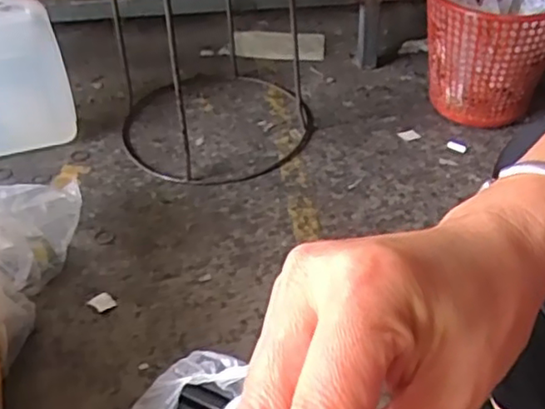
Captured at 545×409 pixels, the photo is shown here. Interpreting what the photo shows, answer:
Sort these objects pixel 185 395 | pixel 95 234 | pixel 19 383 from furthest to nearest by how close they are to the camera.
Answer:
pixel 95 234, pixel 19 383, pixel 185 395

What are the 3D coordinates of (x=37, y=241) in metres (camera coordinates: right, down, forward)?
(-0.324, 0.051, 0.934)

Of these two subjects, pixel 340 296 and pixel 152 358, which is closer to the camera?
pixel 340 296

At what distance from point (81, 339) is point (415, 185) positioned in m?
0.581

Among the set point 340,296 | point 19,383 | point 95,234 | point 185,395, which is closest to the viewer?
point 340,296

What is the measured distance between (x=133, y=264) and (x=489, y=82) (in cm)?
68.7

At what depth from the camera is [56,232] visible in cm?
96.6

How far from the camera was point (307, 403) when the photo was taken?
0.561 feet

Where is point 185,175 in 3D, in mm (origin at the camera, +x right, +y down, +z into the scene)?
(-144, -49, 1107)

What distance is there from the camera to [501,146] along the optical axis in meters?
1.227

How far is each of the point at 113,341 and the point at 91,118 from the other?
499 mm

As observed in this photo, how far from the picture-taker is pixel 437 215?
1.066 m

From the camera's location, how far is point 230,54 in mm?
1410

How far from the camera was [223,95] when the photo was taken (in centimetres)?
132.3

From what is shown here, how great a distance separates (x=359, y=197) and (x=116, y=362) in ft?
1.511

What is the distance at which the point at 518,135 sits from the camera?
1239 mm

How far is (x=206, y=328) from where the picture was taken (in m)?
0.883

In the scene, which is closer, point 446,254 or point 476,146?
point 446,254

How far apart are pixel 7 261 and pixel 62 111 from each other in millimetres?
393

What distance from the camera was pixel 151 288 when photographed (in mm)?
935

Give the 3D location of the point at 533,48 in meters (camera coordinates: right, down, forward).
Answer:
(0.449, -0.267, 1.097)

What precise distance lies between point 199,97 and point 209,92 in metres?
0.026

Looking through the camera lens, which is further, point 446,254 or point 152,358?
point 152,358
